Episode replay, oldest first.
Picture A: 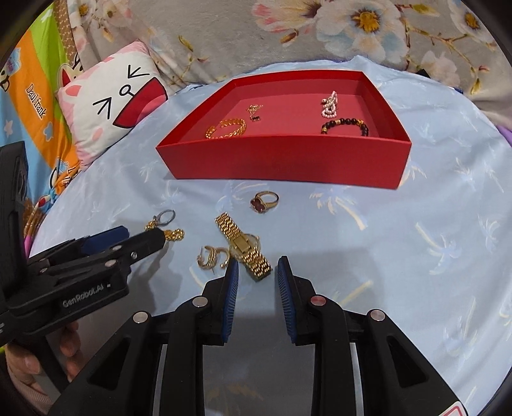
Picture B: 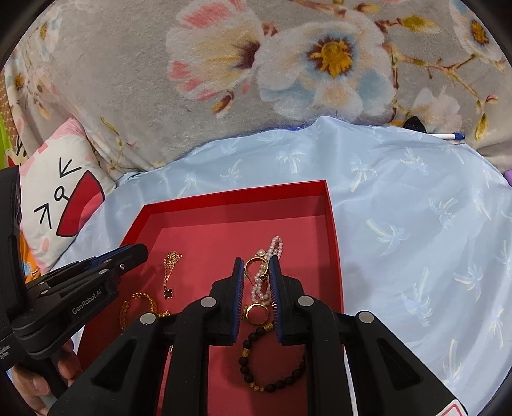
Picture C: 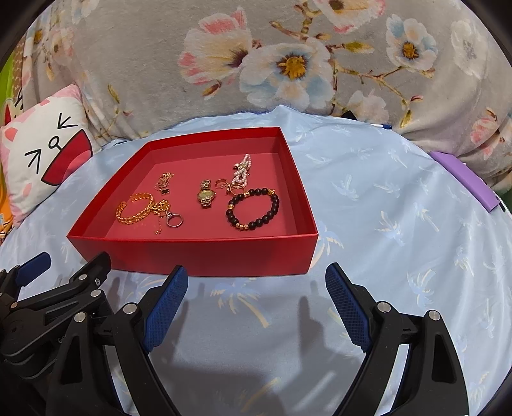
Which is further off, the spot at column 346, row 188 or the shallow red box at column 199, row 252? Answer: the spot at column 346, row 188
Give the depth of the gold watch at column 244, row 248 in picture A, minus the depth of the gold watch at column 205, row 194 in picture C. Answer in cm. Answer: -10.3 cm
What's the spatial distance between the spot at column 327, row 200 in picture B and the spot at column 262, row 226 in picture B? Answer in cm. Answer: 8.7 cm
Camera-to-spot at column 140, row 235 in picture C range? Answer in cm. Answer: 20.0 cm
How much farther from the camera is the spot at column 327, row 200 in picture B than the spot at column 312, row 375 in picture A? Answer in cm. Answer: 8.8 cm
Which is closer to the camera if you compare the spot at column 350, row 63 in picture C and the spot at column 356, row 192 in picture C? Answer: the spot at column 356, row 192 in picture C
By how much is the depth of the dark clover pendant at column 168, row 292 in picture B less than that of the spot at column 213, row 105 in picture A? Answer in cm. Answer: 7.7 cm
